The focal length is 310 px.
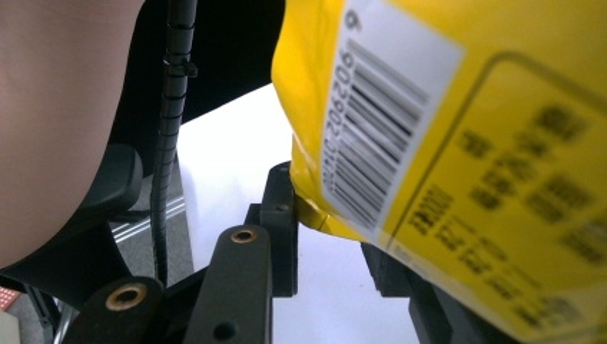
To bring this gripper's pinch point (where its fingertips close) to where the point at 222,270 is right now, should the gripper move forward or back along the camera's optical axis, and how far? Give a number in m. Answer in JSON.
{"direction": "back", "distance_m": 0.050}

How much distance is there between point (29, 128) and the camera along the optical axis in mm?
138

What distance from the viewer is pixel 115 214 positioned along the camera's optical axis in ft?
0.822

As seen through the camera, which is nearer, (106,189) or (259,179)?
(106,189)

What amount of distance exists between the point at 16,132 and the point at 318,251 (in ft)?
0.604

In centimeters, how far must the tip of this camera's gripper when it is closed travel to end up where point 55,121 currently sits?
13.1

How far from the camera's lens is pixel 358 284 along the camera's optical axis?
207mm

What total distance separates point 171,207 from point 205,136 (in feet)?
3.237

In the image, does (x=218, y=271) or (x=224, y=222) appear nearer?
(x=218, y=271)

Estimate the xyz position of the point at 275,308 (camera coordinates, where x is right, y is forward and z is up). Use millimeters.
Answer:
(-19, 212, -94)

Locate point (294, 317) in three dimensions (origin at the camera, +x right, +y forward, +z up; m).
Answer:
(-0.006, 0.205, -0.096)

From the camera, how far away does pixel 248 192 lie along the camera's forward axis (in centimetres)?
29.1

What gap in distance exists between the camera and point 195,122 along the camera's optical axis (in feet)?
1.308

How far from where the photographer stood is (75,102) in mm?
144

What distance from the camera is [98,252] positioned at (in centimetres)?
30.5

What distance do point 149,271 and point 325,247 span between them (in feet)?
3.382

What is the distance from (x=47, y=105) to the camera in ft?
0.448

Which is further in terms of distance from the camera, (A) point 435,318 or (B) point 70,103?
(B) point 70,103

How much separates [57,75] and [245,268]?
0.426 feet

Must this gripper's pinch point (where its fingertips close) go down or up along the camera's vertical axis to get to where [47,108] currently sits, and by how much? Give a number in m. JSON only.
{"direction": "up", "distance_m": 0.035}

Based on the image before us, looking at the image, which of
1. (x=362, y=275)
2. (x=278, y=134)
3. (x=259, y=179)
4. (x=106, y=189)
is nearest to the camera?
(x=362, y=275)

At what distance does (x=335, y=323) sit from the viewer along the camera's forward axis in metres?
0.195

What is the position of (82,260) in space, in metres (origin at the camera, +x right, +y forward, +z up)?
(-0.210, 0.294, -0.084)

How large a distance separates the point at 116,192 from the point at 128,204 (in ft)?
0.043

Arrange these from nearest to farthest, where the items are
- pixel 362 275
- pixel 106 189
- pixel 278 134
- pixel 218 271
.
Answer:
pixel 218 271 < pixel 362 275 < pixel 106 189 < pixel 278 134

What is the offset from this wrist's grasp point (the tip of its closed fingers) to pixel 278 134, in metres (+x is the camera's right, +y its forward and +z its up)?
(-0.035, 0.223, 0.047)

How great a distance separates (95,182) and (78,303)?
0.166 meters
